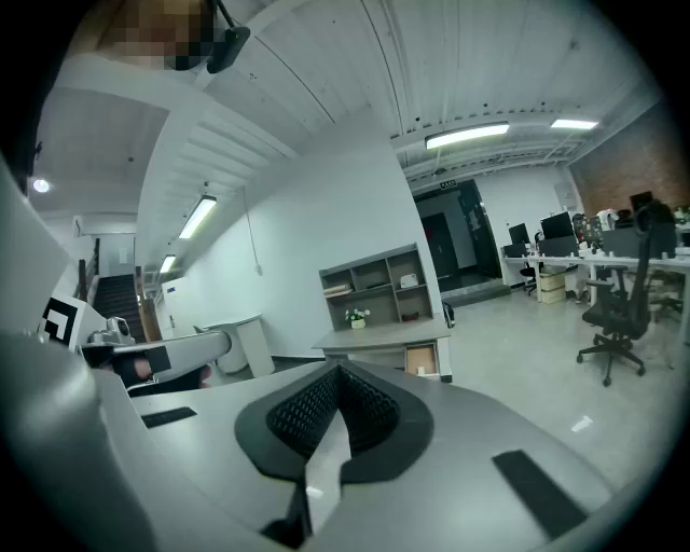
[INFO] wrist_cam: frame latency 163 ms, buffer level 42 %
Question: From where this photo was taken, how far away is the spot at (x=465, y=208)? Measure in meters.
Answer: approx. 3.31 m

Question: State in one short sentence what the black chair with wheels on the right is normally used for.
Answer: It is normally used for sitting on while working at a desk.

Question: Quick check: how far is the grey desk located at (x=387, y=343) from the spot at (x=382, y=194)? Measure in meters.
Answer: approx. 1.16 m

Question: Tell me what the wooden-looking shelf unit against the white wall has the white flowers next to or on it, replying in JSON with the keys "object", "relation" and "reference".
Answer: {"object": "potted white flowers", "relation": "on", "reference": "desk with shelves"}

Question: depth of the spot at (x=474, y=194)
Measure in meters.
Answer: approx. 2.82 m

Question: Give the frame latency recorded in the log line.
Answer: 163 ms

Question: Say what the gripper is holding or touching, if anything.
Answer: The gripper doesn't appear to be holding or touching any object.

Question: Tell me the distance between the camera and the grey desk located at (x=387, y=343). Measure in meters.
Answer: approx. 0.96 m

